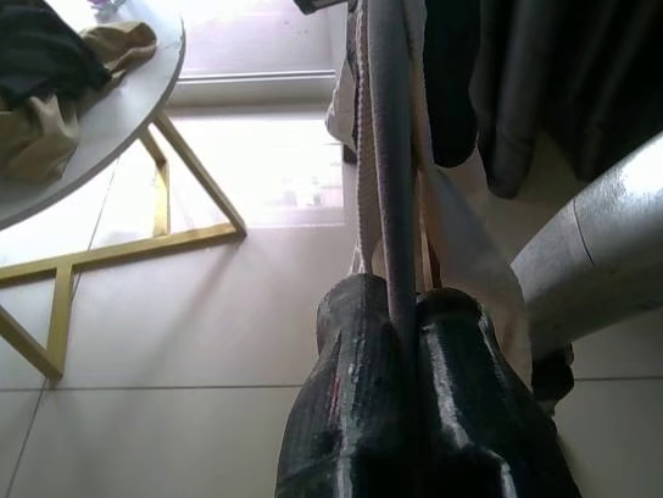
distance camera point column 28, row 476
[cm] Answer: 83.3 centimetres, roughly.
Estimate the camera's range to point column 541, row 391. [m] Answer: Somewhere near 0.547 metres.
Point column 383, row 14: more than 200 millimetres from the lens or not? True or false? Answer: false
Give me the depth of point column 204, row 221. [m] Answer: I'd estimate 1.040 metres.
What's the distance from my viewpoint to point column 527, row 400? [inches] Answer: Point column 527, row 400 sits about 2.5 inches away.
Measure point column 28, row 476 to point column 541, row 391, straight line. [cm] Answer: It's about 83.3 centimetres.
